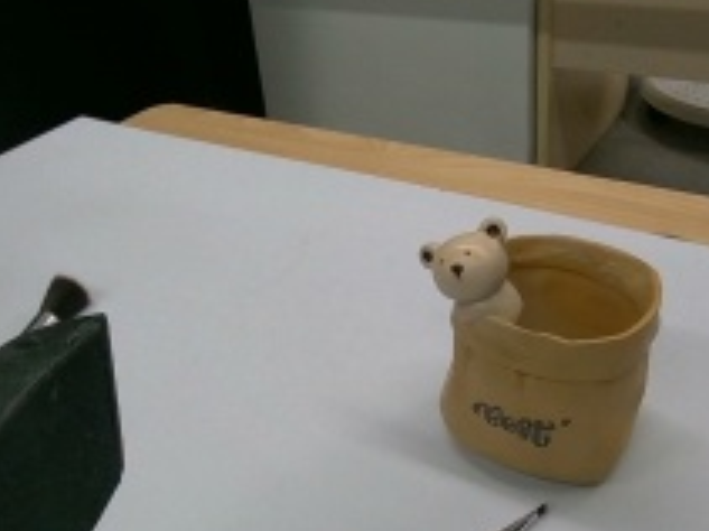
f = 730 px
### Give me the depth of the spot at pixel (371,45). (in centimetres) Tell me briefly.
Close to 170.8 cm.

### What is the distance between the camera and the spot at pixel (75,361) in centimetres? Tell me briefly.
Approximately 8.2 cm.

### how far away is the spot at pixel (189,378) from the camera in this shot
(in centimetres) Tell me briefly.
Roughly 37.3 cm.

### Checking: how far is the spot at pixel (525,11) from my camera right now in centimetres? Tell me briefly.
Depth: 147.9 cm.

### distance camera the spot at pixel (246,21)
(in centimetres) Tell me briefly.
The spot at pixel (246,21) sits about 164.5 cm away.

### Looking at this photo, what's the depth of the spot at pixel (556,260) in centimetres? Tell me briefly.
The depth is 30.5 cm.

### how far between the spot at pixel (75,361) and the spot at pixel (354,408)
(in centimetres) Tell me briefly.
Just about 26.5 cm.

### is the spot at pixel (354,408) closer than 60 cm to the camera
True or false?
true

